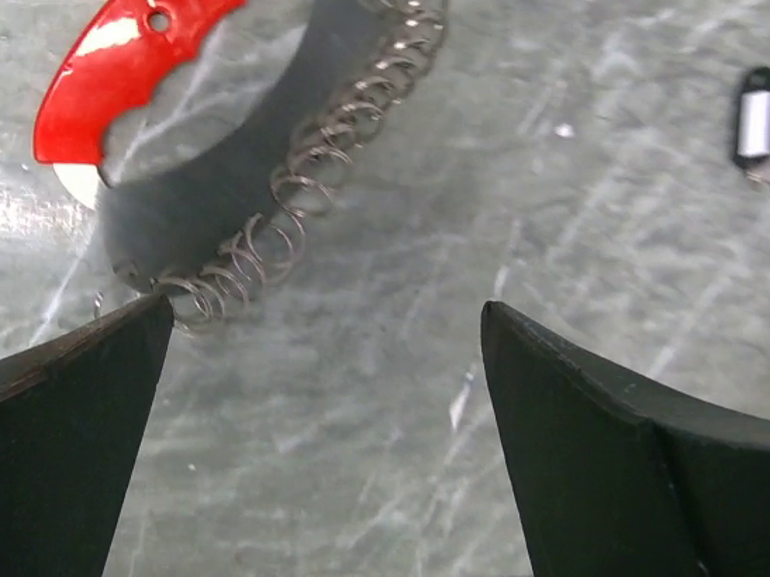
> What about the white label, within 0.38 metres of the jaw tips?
Yes
